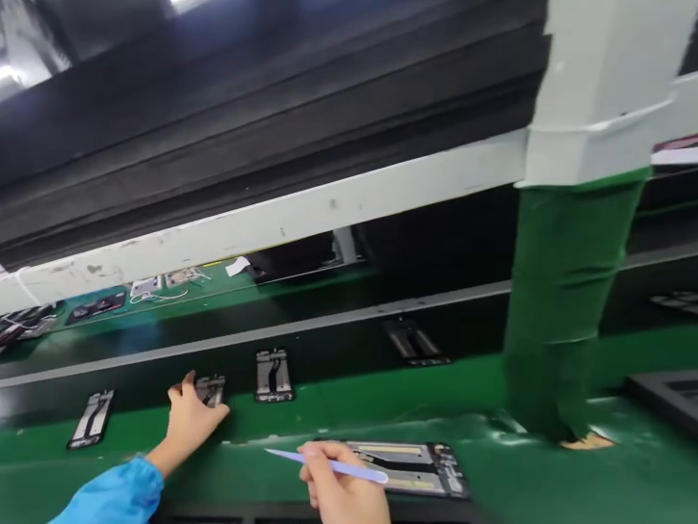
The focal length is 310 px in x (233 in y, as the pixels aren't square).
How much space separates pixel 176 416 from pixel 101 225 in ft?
1.385

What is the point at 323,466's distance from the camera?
0.305m

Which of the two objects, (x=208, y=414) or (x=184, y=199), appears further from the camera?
(x=208, y=414)

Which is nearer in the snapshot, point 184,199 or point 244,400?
point 184,199

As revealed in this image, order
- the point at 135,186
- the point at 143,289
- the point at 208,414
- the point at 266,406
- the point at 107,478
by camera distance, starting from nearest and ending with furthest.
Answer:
1. the point at 135,186
2. the point at 107,478
3. the point at 208,414
4. the point at 266,406
5. the point at 143,289

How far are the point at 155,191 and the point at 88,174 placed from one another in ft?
0.194

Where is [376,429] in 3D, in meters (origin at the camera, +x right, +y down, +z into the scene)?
(0.039, 0.322, 0.482)

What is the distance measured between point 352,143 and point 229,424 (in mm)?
576

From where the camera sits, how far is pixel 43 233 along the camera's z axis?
207 mm

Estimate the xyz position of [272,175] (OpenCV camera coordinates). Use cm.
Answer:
(-5.9, -9.4, 25.4)

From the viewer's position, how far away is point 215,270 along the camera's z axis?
3.773 ft

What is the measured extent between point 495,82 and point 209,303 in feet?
2.973

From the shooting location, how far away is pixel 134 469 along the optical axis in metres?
0.295

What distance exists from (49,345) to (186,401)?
98.0 centimetres

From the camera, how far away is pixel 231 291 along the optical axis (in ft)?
3.232

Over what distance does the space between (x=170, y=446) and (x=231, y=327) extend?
771 millimetres

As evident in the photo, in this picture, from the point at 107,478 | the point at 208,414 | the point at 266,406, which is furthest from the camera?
the point at 266,406

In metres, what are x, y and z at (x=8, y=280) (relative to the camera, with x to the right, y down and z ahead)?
(-0.324, 0.019, 0.202)

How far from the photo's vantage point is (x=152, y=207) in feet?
0.779

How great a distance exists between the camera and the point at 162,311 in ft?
3.026

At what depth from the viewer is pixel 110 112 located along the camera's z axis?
190mm

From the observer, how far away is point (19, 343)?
804 mm
